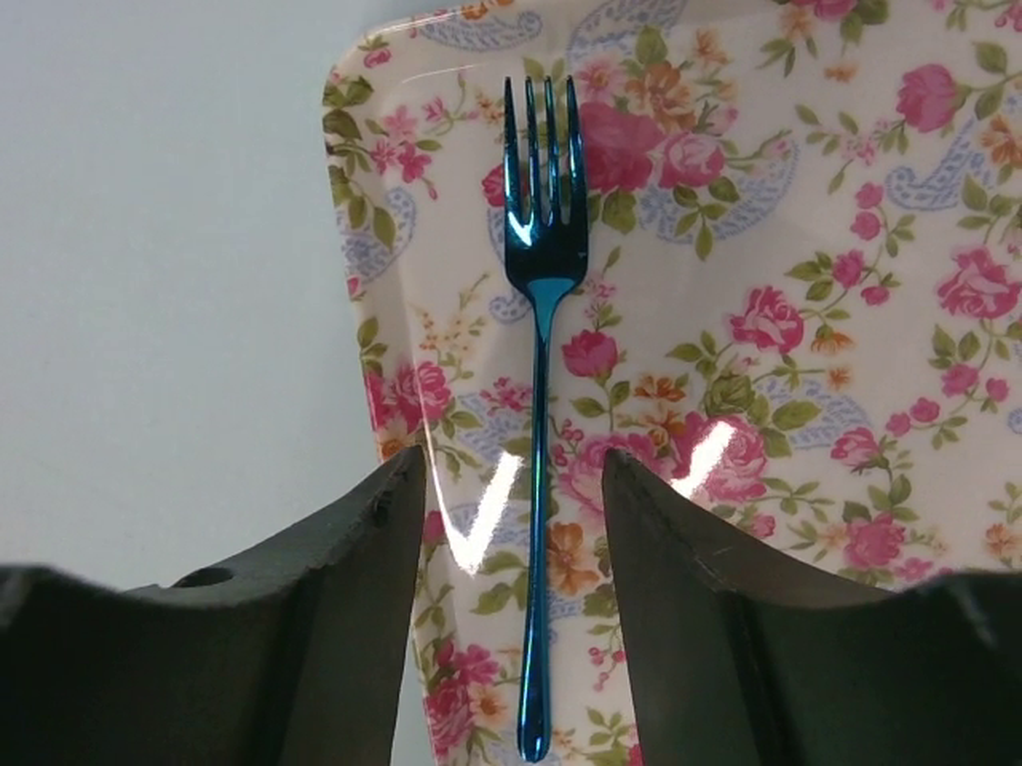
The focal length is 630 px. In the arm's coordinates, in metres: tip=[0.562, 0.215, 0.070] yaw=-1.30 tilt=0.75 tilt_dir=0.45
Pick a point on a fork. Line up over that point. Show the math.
Fork: pixel (537, 399)
Going straight down, the gripper lands at: (536, 422)
Gap right in the image ≈ 0.001 m
Gap up in the image ≈ 0.007 m
Image right, in the arm's axes = (cos(yaw), sin(yaw)) = (cos(-1.30), sin(-1.30)) = (0.267, -0.964)
Image up, in the arm's axes = (-sin(yaw), cos(yaw)) = (0.964, 0.267)
Move = gap right · image right + gap up · image up = 0.001 · (0.267, -0.964) + 0.007 · (0.964, 0.267) = (0.007, 0.001) m
Target = tip + move = (0.562, 0.215) + (0.007, 0.001) = (0.569, 0.216) m
Distance to move = √(0.007² + 0.001²) = 0.007 m
Lined up already (within 0.02 m)? 0.007 < 0.02, so yes
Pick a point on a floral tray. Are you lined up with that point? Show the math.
Floral tray: pixel (831, 241)
Going straight down, the gripper lands at: (536, 422)
Gap right in the image ≈ 0.080 m
Gap up in the image ≈ 0.053 m
Image right, in the arm's axes = (cos(yaw), sin(yaw)) = (cos(-1.30), sin(-1.30)) = (0.267, -0.964)
Image up, in the arm's axes = (-sin(yaw), cos(yaw)) = (0.964, 0.267)
Move = gap right · image right + gap up · image up = 0.080 · (0.267, -0.964) + 0.053 · (0.964, 0.267) = (0.072, -0.063) m
Target = tip + move = (0.562, 0.215) + (0.072, -0.063) = (0.634, 0.152) m
Distance to move = √(0.072² + (-0.063)²) = 0.096 m
Lined up (within 0.02 m)? 0.096 ≥ 0.02, so no
